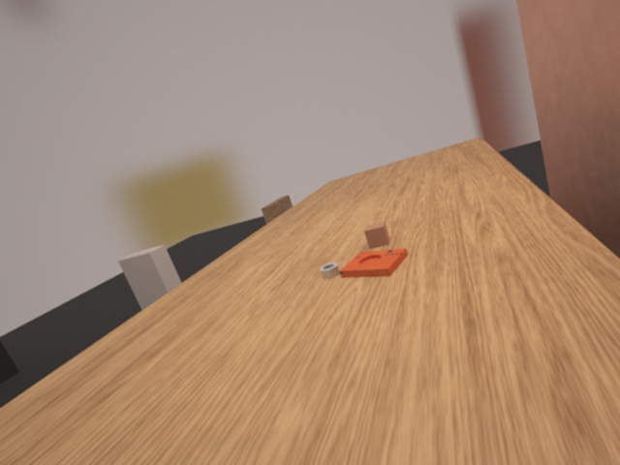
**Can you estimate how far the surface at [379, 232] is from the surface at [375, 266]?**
approximately 106 mm

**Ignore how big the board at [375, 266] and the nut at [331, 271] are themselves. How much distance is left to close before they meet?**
approximately 9 mm

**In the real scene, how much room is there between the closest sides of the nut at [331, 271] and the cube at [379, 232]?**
approximately 75 mm

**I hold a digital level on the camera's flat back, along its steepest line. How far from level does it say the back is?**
approximately 77 degrees

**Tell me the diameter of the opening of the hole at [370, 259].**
approximately 31 mm

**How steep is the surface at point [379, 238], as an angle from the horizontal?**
approximately 90 degrees

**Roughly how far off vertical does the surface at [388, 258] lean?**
approximately 89 degrees

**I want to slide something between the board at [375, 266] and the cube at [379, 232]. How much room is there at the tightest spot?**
approximately 34 mm

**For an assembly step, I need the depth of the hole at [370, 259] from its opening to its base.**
approximately 6 mm

